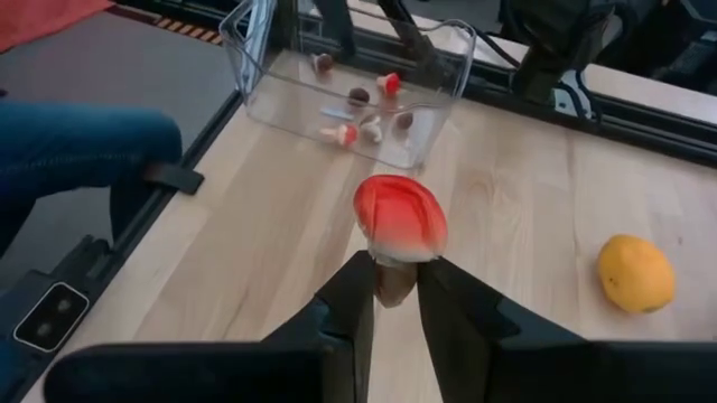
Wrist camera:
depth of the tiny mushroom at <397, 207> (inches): 3.6
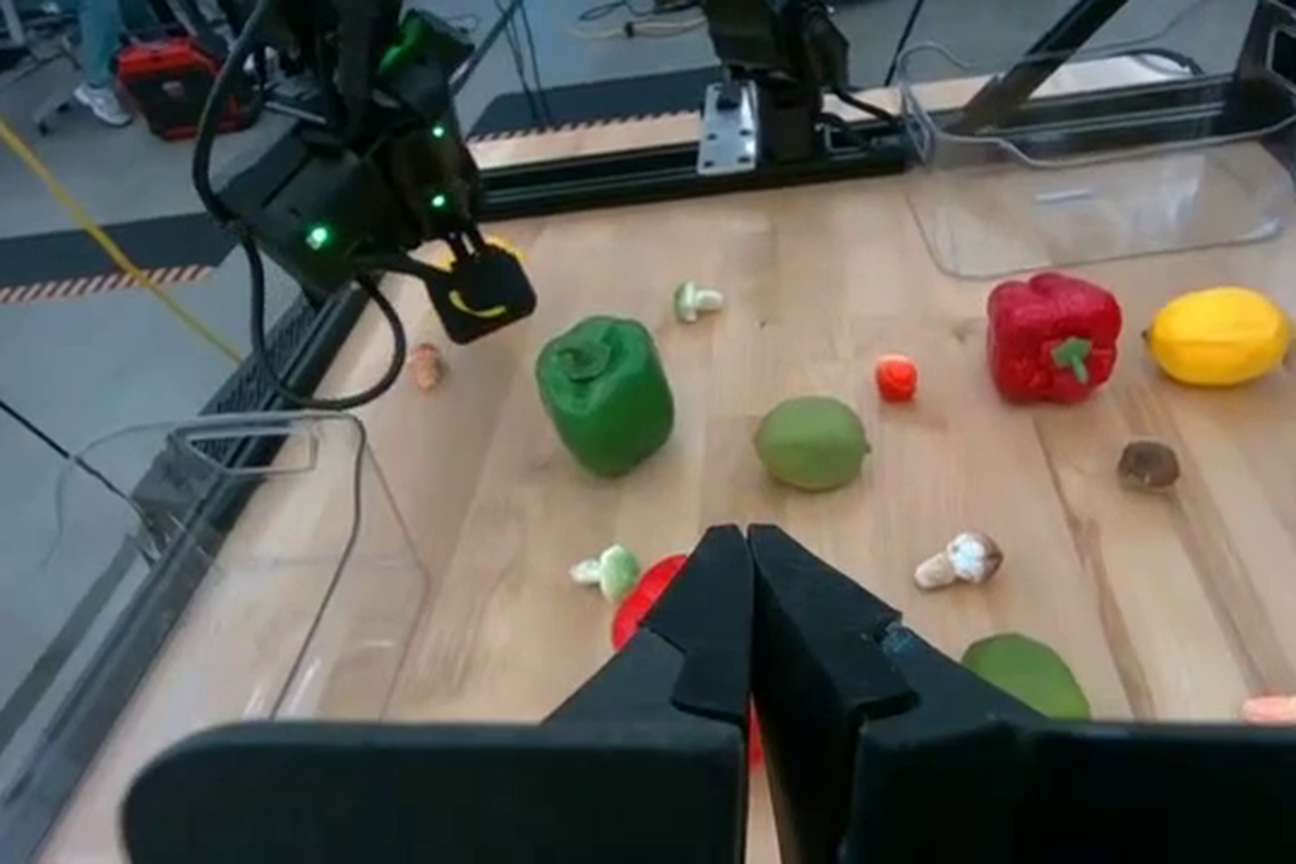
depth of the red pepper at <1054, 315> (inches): 16.5
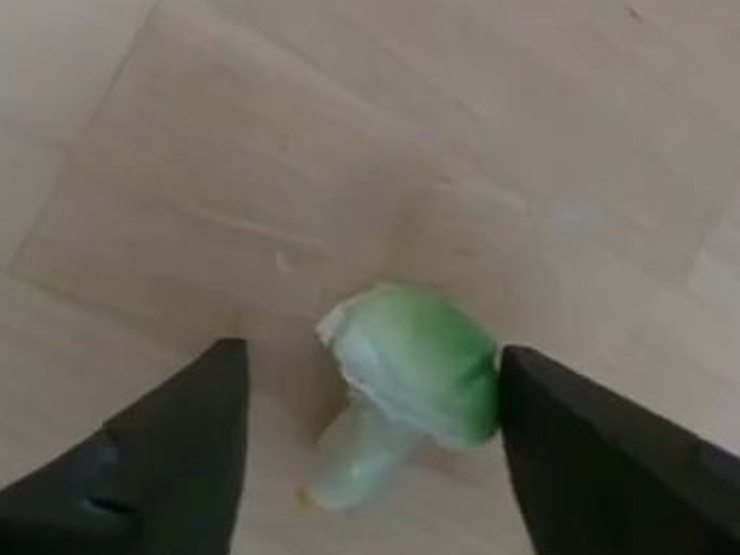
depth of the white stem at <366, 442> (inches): 4.3
